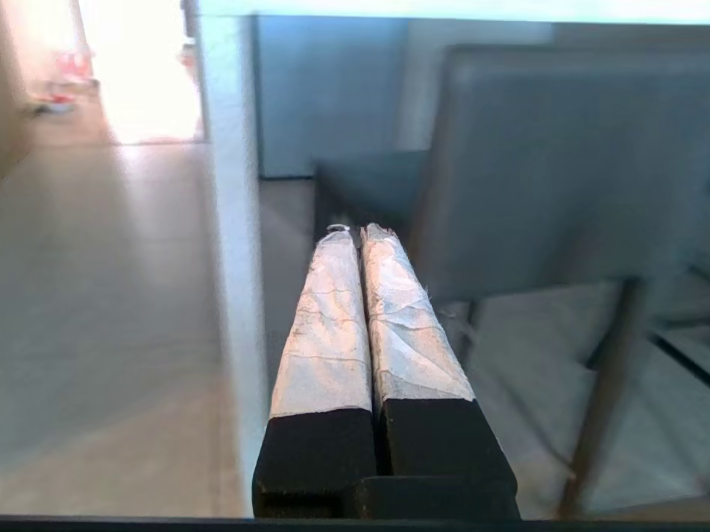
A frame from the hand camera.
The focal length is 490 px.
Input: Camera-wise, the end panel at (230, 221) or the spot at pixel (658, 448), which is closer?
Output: The end panel at (230, 221)
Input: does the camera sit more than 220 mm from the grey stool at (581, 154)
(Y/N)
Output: Y
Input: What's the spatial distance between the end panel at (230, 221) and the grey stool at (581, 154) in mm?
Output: 356 mm
